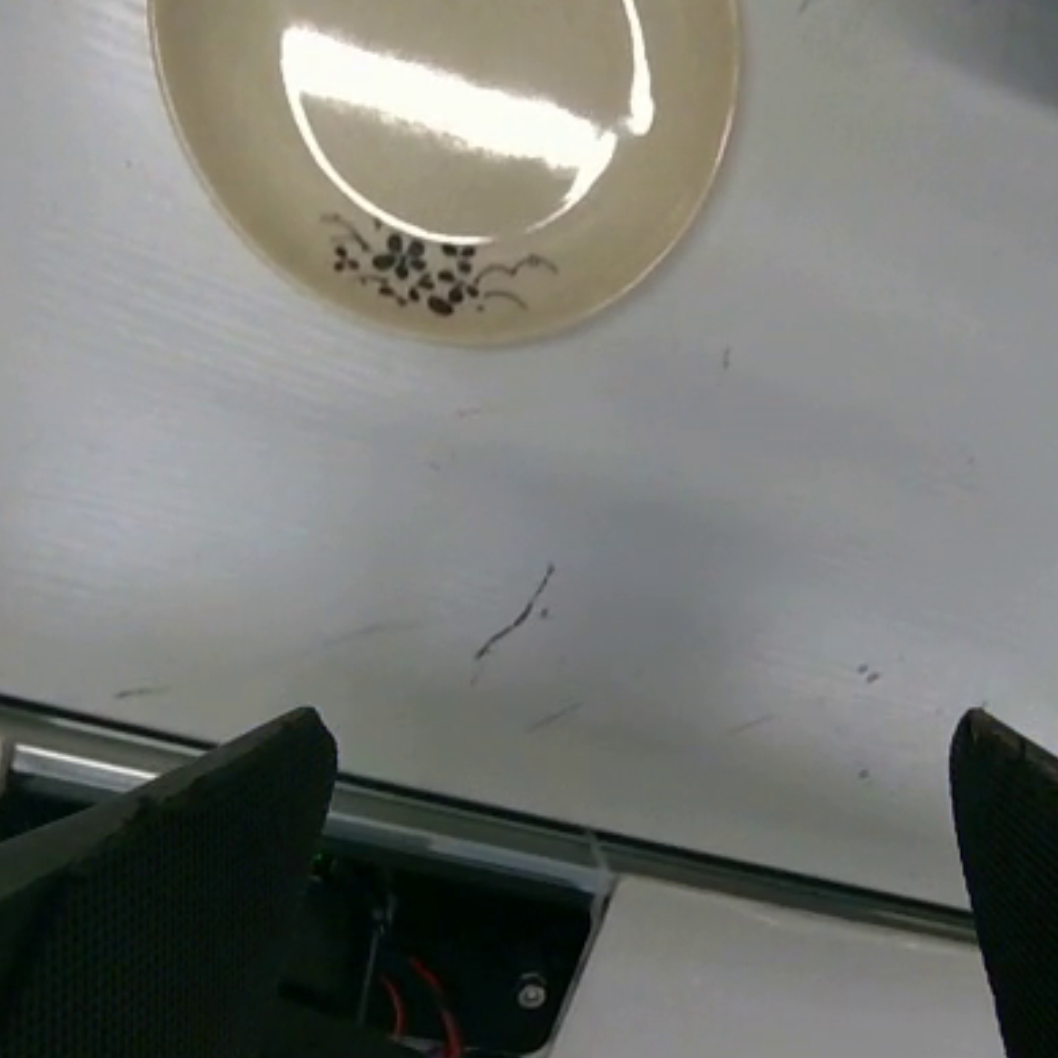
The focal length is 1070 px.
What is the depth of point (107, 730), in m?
0.340
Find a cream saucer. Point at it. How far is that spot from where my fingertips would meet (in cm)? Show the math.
Where the fingertips would meet: pixel (633, 722), depth ≈ 14.9 cm
Cream saucer: pixel (463, 137), depth ≈ 29.5 cm
Ahead = object depth - fingertip depth = 29.5 - 14.9 = 14.6 cm
Right of the fingertips ≈ -5.3 cm
Down from the fingertips ≈ -14.6 cm
Distance = sqrt(ahead^2 + right^2 + down^2) = sqrt(14.6^2 + (-5.3)^2 + (-14.6)^2) = 21.3 cm
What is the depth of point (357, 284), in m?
0.299
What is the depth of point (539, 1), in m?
0.286
